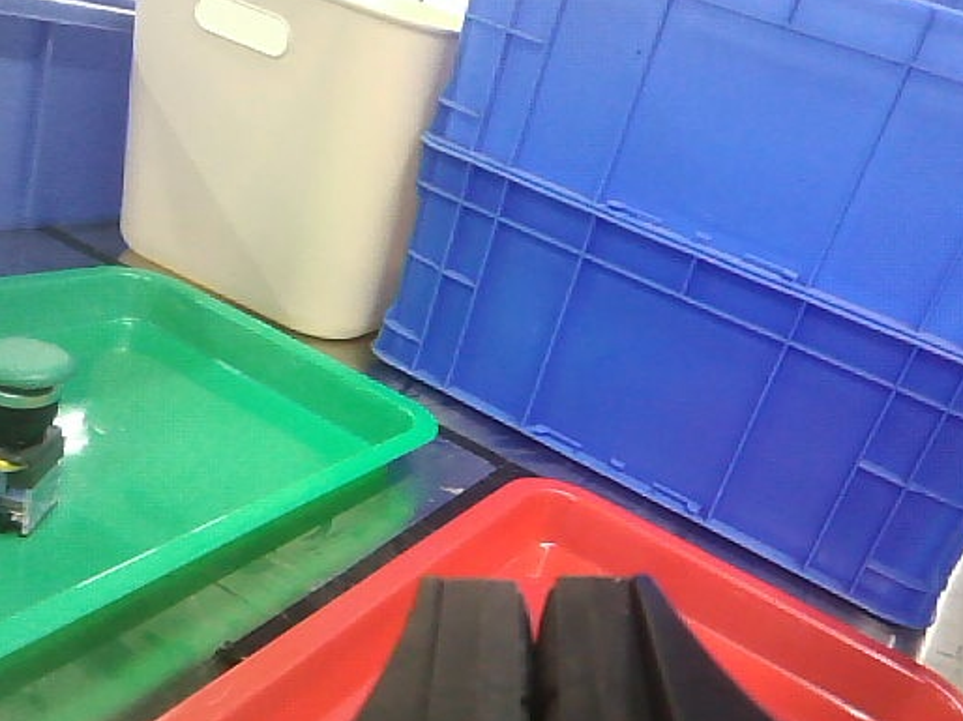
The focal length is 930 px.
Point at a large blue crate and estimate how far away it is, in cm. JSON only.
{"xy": [838, 446], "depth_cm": 54.3}
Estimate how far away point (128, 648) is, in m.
0.35
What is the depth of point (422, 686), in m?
0.09
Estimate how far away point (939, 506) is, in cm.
52.6
